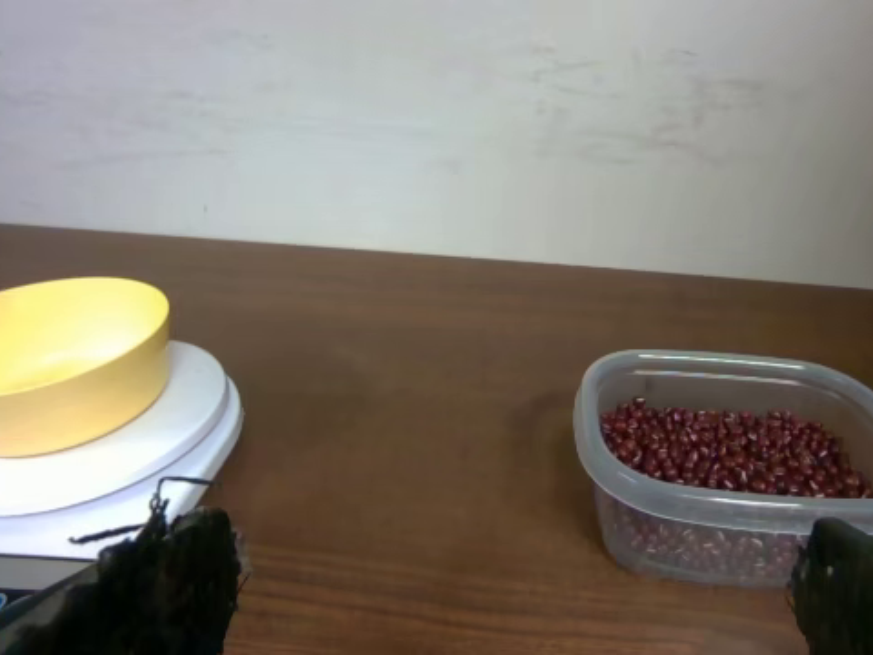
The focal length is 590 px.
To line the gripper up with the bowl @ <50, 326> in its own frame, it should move 28.3 cm left and 7.3 cm down.
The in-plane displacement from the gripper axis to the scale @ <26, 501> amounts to 23.1 cm left and 11.5 cm down.
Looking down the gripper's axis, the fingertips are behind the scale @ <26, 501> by 13.9 cm.
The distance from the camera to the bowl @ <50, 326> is 34.6 cm.
